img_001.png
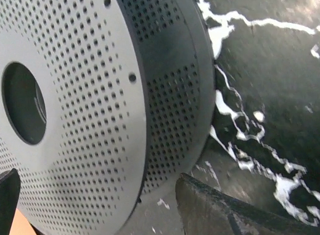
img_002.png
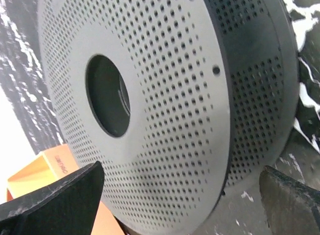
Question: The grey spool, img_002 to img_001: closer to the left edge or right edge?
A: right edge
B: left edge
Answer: B: left edge

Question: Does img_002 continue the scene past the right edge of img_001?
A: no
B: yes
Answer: A: no

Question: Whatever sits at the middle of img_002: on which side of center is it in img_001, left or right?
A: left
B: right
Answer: A: left

